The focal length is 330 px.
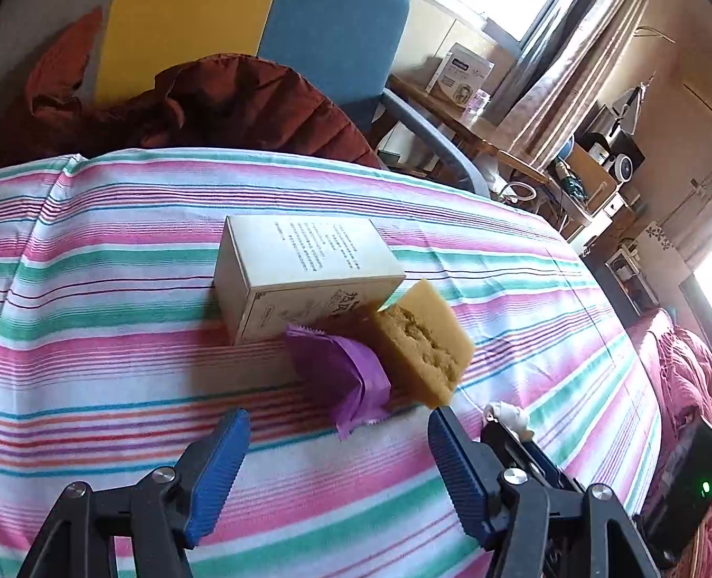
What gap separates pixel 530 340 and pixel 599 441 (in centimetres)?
15.1

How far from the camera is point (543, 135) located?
129.7cm

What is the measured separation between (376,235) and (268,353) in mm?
98

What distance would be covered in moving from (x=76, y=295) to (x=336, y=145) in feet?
1.354

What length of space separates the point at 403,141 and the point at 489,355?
138.1cm

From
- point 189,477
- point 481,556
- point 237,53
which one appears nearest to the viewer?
point 189,477

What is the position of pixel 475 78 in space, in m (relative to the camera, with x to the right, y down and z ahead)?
(0.427, -0.754, 0.918)

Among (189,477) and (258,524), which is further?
(258,524)

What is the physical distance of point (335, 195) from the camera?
1.014 feet

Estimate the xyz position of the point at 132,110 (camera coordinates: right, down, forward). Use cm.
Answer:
(-36.5, -31.6, 39.0)

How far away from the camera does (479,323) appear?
0.920 feet

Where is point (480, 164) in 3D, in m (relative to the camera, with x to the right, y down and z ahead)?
(0.423, -0.430, 0.992)

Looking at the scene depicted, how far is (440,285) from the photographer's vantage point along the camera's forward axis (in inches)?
11.39

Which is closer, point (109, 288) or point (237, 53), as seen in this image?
point (109, 288)

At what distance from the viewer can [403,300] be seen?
0.200 metres

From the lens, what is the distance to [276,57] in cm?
62.3

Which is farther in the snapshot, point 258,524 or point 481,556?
point 481,556

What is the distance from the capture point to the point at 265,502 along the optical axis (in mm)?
121

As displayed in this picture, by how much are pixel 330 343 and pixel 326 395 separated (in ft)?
0.093

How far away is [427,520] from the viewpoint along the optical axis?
144 millimetres

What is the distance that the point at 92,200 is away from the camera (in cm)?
18.4

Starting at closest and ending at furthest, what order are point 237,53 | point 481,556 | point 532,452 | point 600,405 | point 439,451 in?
1. point 439,451
2. point 481,556
3. point 532,452
4. point 600,405
5. point 237,53

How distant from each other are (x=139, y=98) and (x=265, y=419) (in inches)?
25.69
